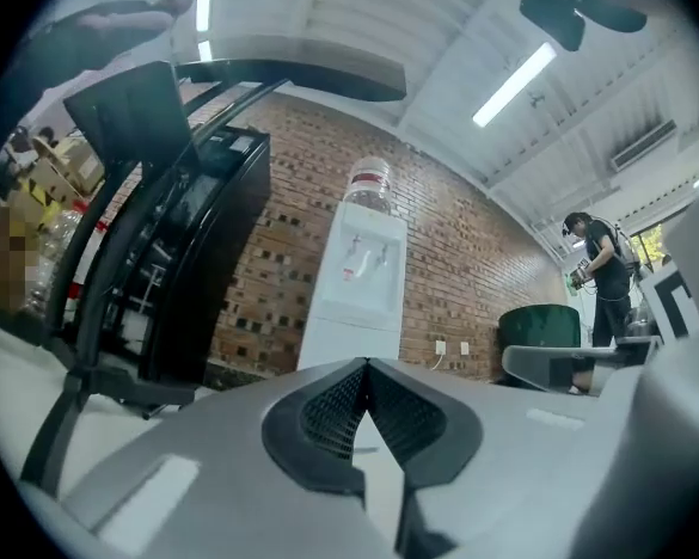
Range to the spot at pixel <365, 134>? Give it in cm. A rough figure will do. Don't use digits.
One hundred forty-four centimetres.

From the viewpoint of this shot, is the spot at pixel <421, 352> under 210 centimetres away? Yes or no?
Yes.

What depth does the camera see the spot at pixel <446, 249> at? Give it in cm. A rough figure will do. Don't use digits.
One hundred thirty-three centimetres.

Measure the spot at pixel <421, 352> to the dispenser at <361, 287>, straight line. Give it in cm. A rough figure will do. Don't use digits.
Seventy centimetres.

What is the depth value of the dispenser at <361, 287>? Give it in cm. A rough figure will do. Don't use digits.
Fifty-nine centimetres.

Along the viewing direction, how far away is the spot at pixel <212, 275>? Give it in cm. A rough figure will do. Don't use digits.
Fifty-seven centimetres.

